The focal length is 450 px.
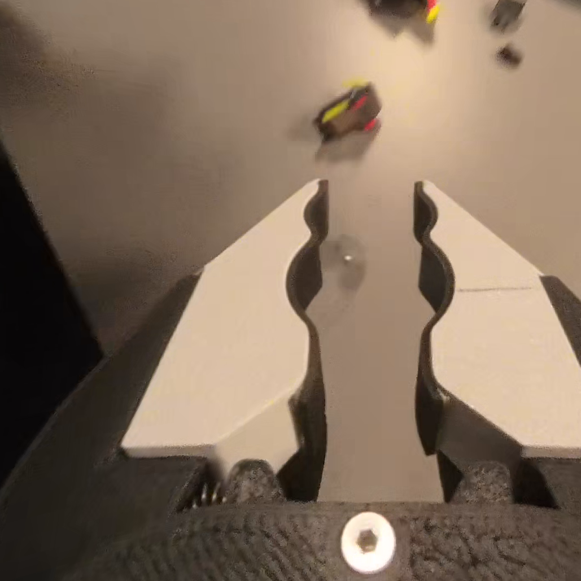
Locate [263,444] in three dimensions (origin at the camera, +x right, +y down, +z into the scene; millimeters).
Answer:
(-3, 22, 74)

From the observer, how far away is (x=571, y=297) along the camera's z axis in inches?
3.21

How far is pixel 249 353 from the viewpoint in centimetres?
8.3

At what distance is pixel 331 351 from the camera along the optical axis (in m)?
0.22

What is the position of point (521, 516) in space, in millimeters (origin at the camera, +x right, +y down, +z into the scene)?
(27, 25, 52)

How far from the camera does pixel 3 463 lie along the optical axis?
0.30 metres

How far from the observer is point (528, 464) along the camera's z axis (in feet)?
0.20

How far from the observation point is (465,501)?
0.06 metres

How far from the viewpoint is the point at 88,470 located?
0.233 feet

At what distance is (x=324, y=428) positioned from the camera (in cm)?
20.9

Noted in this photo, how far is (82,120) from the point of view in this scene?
0.945 feet

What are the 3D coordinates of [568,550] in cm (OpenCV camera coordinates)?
(3.1, 2.8, 4.9)
